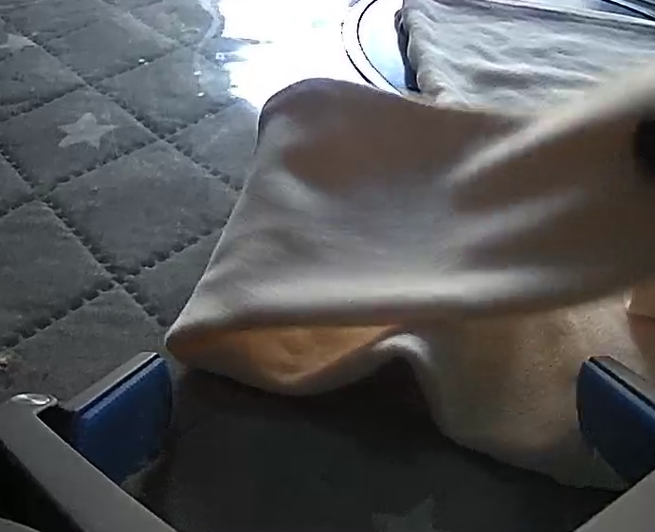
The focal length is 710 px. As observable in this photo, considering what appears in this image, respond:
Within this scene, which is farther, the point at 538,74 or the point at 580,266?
the point at 538,74

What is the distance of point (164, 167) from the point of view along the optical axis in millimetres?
247

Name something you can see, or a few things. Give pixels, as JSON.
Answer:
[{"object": "cream garment", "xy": [560, 210]}]

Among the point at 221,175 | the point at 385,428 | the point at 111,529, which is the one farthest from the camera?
the point at 221,175

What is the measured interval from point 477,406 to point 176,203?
0.123 metres

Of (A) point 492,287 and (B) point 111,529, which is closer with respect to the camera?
(B) point 111,529

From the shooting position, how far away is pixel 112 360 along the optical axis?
0.182 m

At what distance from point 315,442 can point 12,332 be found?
9.0 cm

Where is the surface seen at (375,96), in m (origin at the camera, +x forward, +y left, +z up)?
(0.196, -0.013, 0.048)

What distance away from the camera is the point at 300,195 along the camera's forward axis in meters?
0.183

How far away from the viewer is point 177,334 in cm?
16.5

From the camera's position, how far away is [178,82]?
294 millimetres

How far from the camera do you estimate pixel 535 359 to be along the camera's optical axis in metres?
0.161

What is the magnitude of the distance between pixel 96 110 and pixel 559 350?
8.00 inches

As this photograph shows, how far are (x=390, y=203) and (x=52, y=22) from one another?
25.0 cm

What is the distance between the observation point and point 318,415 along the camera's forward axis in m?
0.171

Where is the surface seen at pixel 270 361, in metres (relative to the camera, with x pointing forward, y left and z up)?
(0.167, 0.014, -0.023)

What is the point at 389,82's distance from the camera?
0.309 metres
